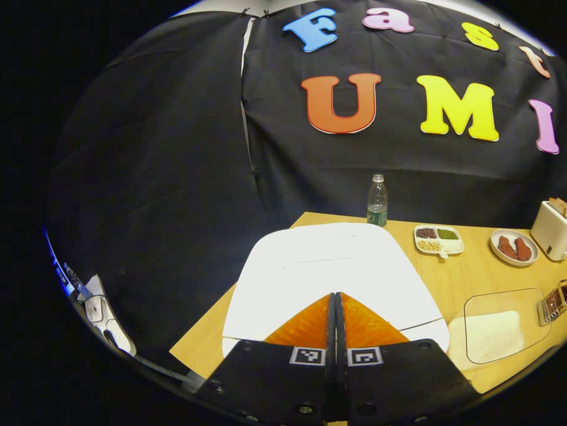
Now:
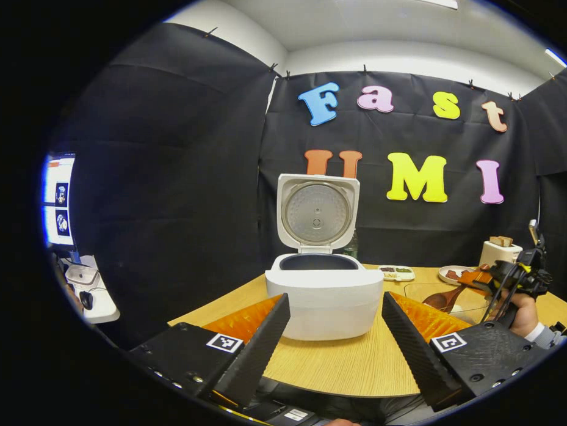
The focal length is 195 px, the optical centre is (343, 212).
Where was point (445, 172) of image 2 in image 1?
[493, 105]
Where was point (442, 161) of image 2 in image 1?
[489, 91]
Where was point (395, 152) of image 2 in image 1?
[426, 75]
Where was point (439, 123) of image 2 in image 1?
[477, 50]
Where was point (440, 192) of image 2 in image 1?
[490, 128]
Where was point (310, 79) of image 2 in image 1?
[296, 11]
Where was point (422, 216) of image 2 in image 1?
[469, 157]
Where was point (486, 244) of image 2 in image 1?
[545, 206]
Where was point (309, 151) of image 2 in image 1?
[307, 80]
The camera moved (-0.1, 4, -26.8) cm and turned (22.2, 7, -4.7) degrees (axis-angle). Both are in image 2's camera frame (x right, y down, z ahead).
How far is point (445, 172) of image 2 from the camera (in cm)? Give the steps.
In image 1: (493, 105)
Lens distortion: too large to triangulate
Depth ≈ 101.0 cm
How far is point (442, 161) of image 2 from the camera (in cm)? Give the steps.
In image 1: (489, 91)
Lens distortion: too large to triangulate
Depth ≈ 101.6 cm
